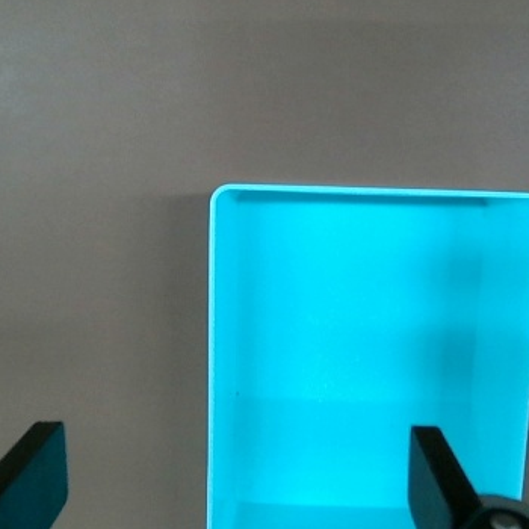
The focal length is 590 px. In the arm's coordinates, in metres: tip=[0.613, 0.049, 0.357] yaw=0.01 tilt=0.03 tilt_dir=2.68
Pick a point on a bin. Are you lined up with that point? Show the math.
Bin: pixel (377, 375)
Where the gripper would land: (275, 249)
Error right in the picture ≈ 0.091 m
Error up in the picture ≈ -0.117 m
Picture right, in the arm's axes = (cos(yaw), sin(yaw)) = (cos(0.01), sin(0.01)) = (1.000, 0.010)
Picture up, in the arm's axes = (-sin(yaw), cos(yaw)) = (-0.010, 1.000)
Move = error right · picture right + error up · picture up = 0.091 · (1.000, 0.010) + (-0.117) · (-0.010, 1.000) = (0.092, -0.116) m
Target = tip + move = (0.613, 0.049) + (0.092, -0.116) = (0.705, -0.067) m
Length of the move = √(0.092² + (-0.116)²) = 0.148 m
Lined up (within 0.02 m)? 0.148 ≥ 0.02, so no
